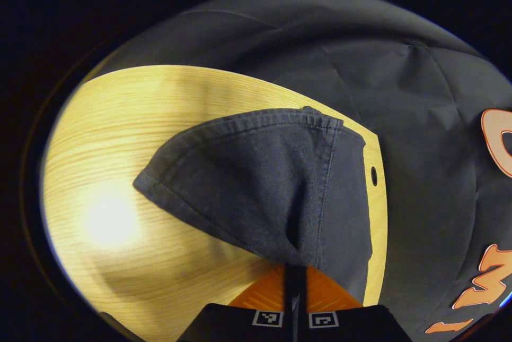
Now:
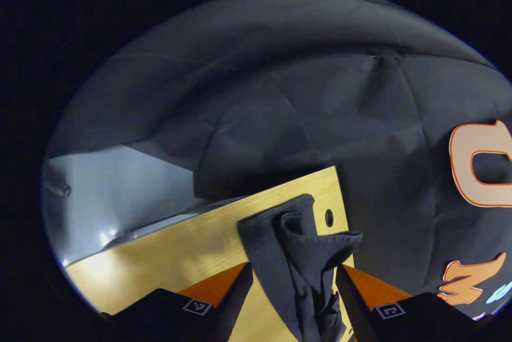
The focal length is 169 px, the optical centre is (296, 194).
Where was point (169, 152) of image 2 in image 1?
hidden
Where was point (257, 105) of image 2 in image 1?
[311, 74]
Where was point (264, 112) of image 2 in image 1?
[316, 80]
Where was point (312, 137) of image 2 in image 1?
[357, 105]
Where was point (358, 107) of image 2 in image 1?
[396, 82]
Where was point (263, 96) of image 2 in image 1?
[317, 67]
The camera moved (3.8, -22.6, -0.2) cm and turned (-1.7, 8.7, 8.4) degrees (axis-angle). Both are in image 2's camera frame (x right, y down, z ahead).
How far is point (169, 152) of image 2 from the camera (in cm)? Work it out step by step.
Same point in image 1: hidden, so can't triangulate
Estimated depth ≈ 72.2 cm
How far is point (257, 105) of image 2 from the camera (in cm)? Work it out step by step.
Same point in image 1: (311, 74)
Lens distortion: too large to triangulate
Estimated depth ≈ 53.0 cm
